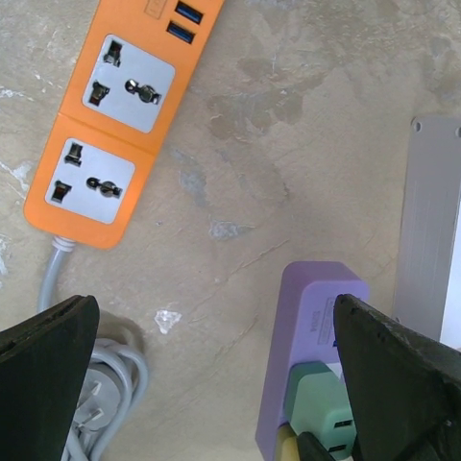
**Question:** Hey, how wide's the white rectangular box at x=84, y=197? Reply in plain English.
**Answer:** I'd estimate 0.033 m.

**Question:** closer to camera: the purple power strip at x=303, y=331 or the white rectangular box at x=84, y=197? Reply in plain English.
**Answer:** The white rectangular box is nearer the lens.

